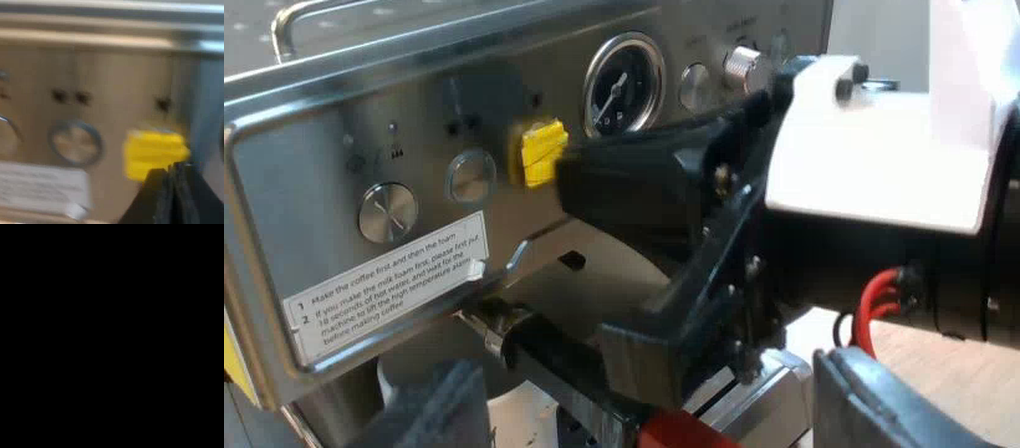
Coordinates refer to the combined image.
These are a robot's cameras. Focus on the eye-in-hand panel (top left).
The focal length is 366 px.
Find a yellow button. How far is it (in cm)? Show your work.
Location: (152, 150)
Edge pixels: (123, 156), (188, 156)
Apparent size = 188 − 123 = 65 px
Real size ≈ 2.2 cm
Distance = focal length × real size ÷ apparent size = 366 × 2.2 ÷ 65 = 12.4 cm
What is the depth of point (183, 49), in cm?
10.5
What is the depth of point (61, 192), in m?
0.144
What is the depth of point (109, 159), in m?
0.132
